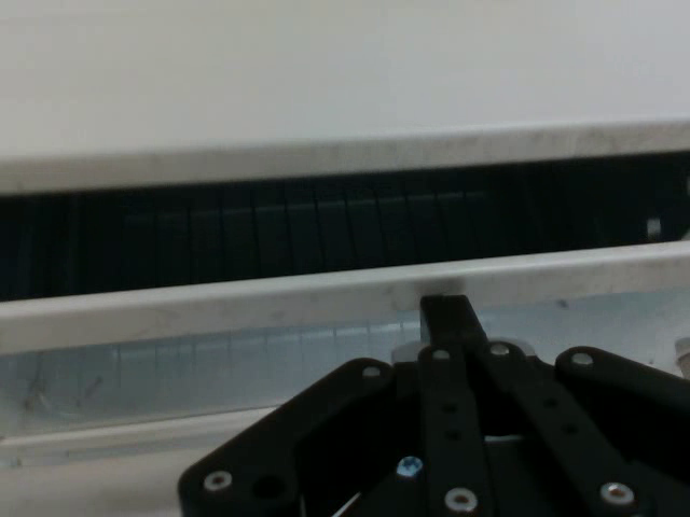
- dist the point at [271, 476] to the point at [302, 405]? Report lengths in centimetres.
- 2.3 centimetres
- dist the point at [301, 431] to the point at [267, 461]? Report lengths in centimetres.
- 1.1 centimetres
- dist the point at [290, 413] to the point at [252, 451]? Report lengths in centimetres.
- 1.4 centimetres
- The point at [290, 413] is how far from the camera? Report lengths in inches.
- 5.0 inches
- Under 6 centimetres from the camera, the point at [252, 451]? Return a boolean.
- false
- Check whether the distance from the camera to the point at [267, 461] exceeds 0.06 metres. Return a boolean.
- true
